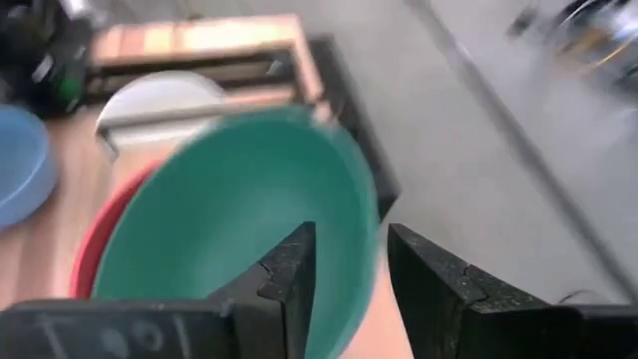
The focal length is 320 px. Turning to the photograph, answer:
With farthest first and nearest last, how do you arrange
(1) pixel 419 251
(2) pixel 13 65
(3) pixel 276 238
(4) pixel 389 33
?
(4) pixel 389 33 → (2) pixel 13 65 → (3) pixel 276 238 → (1) pixel 419 251

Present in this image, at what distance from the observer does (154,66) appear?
20.68 inches

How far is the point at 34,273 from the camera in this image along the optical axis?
0.350 meters

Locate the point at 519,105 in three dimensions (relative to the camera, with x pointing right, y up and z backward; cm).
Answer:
(120.7, 47.0, -199.1)

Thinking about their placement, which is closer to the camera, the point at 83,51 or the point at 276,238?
the point at 276,238

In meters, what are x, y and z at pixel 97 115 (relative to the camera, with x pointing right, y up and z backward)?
(-0.342, 0.097, -0.471)

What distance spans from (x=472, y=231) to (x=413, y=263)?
1.529 m

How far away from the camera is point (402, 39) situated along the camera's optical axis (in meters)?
2.179

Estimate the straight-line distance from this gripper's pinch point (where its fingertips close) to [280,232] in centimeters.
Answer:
11.0

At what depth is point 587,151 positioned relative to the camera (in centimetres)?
185.6

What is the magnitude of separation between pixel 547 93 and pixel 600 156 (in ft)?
1.700

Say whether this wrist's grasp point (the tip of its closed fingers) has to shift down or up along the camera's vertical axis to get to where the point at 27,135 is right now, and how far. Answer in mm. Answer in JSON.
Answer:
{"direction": "up", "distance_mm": 72}

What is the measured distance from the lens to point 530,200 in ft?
5.256

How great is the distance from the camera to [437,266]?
72 millimetres

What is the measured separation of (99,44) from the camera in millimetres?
541

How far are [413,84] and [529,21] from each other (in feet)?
4.330

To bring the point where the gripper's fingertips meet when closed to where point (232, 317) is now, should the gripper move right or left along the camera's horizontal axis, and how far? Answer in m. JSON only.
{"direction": "left", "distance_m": 0.021}

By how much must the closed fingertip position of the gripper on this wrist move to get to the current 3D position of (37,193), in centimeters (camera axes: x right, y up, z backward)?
(-33.1, 0.3, -24.0)

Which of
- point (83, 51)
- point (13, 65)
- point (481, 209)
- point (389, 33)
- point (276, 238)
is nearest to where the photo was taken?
point (276, 238)

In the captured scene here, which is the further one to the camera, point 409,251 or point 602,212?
point 602,212

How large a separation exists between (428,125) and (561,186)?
2.530ft

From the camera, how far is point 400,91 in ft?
6.228

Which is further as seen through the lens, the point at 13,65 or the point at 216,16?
the point at 216,16

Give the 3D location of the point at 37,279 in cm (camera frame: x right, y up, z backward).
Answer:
(-31.8, -10.9, -34.7)

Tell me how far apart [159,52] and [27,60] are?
0.182 m

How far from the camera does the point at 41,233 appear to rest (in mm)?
373

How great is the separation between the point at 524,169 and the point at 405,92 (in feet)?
2.559
